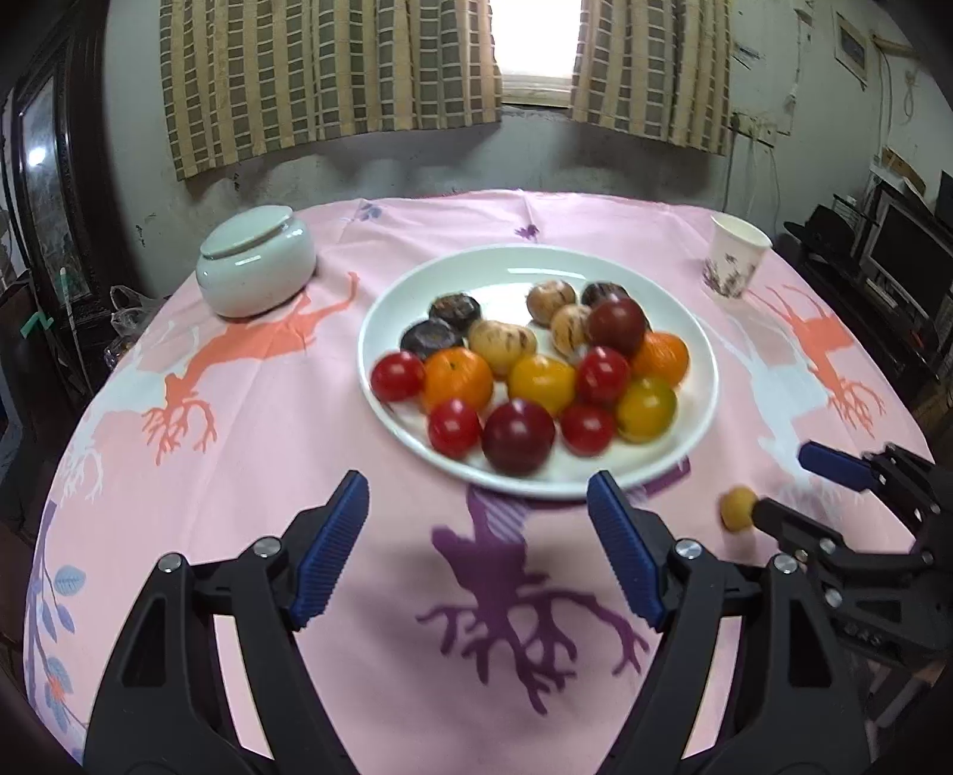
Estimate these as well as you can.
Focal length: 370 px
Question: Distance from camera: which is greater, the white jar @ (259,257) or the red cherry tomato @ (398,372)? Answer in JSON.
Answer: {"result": "white jar"}

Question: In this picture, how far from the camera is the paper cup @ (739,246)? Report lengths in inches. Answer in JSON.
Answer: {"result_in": 10.8}

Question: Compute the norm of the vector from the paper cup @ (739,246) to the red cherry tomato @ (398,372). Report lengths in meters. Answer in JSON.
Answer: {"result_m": 0.335}

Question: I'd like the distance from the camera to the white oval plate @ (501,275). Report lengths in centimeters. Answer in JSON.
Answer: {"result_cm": 32.8}

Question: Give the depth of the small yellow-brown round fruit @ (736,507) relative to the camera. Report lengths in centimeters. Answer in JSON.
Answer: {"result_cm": 16.2}

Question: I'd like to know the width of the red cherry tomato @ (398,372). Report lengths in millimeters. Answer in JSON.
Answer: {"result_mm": 31}

